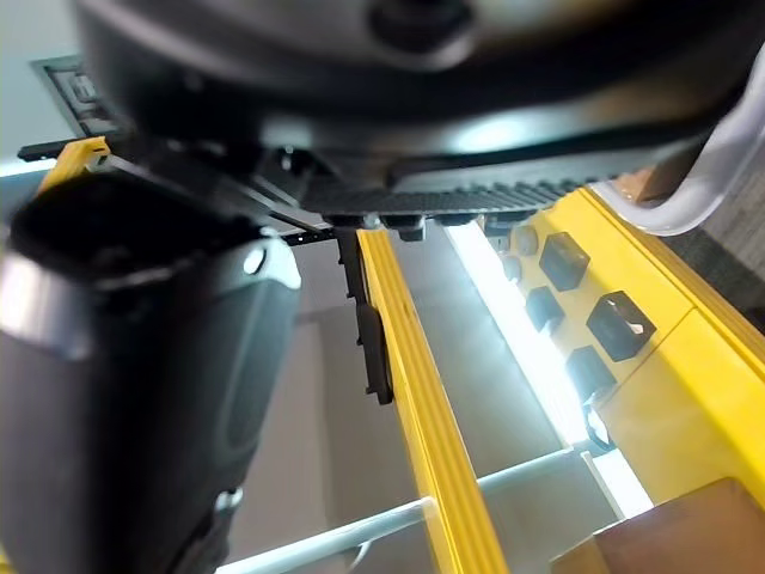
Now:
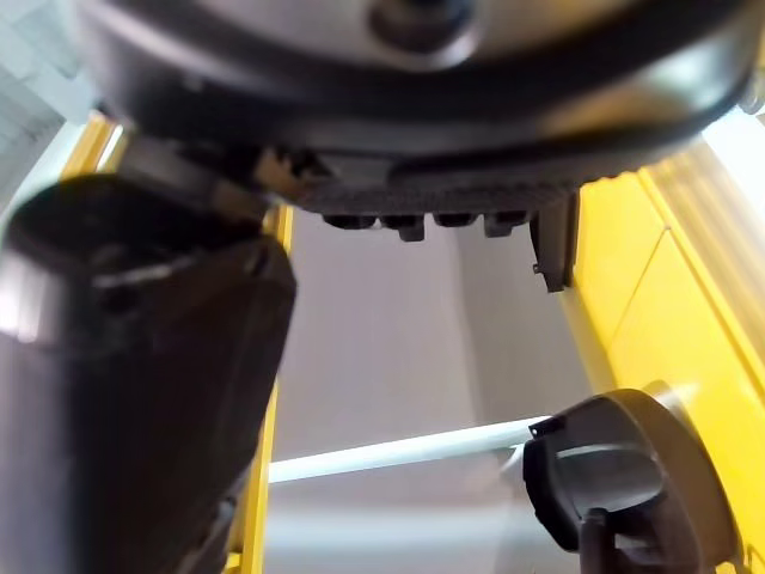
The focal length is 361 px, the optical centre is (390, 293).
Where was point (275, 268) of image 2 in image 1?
on the gripper
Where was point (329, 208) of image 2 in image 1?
on the gripper
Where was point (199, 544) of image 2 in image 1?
on the gripper
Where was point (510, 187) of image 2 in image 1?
on the gripper
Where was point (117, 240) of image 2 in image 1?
on the gripper
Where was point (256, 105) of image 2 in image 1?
on the gripper
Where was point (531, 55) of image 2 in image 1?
on the gripper
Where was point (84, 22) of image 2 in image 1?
on the gripper
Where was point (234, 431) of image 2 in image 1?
on the gripper
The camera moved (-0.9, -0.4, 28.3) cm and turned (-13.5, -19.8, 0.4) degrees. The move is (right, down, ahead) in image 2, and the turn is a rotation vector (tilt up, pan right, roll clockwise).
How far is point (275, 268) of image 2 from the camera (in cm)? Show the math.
Same point in image 1: it moves with the camera, so can't triangulate
Depth ~ 6.6 cm
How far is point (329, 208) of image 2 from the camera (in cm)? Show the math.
Same point in image 1: it moves with the camera, so can't triangulate
Depth ~ 6.7 cm
